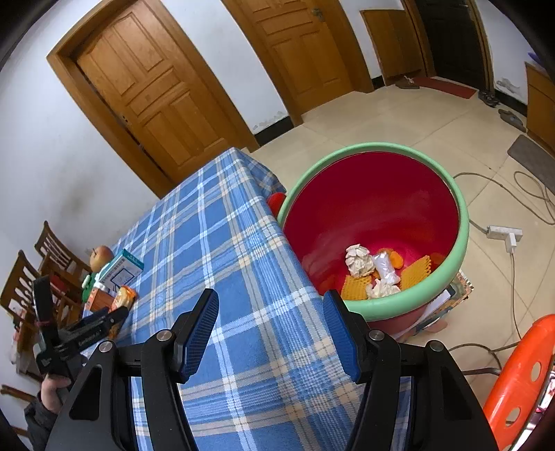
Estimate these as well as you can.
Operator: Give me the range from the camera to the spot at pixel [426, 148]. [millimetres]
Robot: 897 millimeters
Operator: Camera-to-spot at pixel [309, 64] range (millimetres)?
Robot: 1495 millimeters
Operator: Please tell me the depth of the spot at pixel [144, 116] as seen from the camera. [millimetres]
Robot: 1408 millimeters
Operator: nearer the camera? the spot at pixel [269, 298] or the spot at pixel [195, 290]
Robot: The spot at pixel [269, 298]
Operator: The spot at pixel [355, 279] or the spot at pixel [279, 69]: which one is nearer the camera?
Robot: The spot at pixel [355, 279]
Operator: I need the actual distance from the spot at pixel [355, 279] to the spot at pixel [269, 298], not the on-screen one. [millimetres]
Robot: 286 millimeters
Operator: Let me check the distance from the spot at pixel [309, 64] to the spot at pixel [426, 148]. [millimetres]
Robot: 1364 millimeters
